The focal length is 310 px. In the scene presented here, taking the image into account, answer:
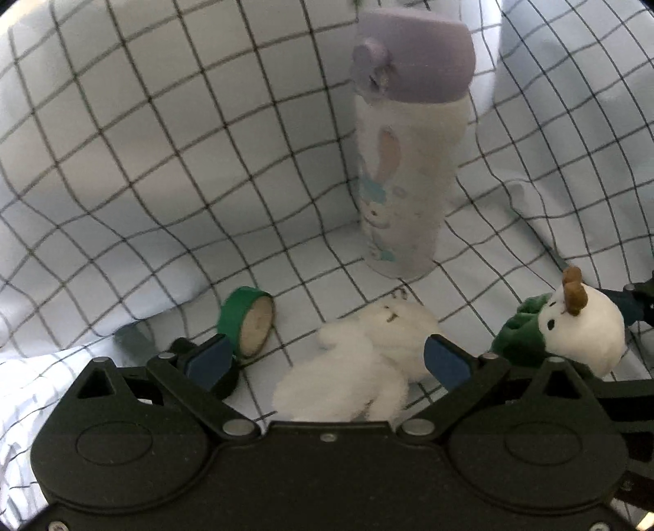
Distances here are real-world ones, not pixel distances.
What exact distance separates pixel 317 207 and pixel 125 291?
16.5cm

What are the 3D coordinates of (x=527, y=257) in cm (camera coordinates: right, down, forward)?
(16.3, -0.7, 21.4)

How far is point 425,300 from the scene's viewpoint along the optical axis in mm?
213

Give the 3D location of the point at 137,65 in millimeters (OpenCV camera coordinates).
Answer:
(-105, -109, 114)

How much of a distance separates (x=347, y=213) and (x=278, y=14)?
0.16 m

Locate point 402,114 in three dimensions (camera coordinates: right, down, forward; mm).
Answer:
(34, -72, 129)

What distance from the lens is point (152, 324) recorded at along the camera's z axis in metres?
0.22

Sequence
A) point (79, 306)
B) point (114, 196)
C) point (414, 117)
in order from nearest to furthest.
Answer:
point (414, 117), point (114, 196), point (79, 306)

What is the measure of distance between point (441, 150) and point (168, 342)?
231mm

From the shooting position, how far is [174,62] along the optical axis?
0.12 metres

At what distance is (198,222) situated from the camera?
0.20m

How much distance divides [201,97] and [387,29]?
11.0 cm

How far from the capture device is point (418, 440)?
0.05m

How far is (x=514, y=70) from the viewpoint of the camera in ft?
0.66

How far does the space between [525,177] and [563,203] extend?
0.142 ft

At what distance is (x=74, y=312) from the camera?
0.569ft

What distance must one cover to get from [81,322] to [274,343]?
163mm

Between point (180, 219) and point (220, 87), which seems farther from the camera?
point (180, 219)

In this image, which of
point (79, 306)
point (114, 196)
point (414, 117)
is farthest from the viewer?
point (79, 306)

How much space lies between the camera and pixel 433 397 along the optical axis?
0.575ft

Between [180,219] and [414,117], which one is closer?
[414,117]

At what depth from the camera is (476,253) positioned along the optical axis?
22.8cm
